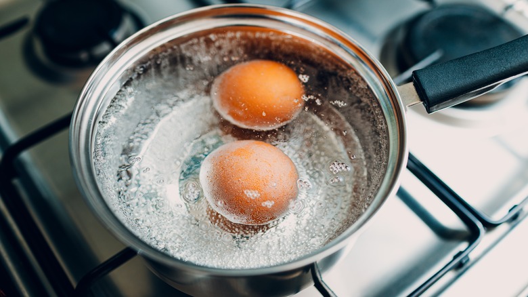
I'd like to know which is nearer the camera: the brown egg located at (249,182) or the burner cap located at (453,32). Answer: brown egg
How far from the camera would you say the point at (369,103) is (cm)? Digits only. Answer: 37.0
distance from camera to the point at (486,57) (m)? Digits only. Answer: 0.345
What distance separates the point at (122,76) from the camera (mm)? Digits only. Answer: 373
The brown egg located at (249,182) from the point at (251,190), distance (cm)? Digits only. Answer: 0.5
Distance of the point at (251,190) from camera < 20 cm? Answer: No
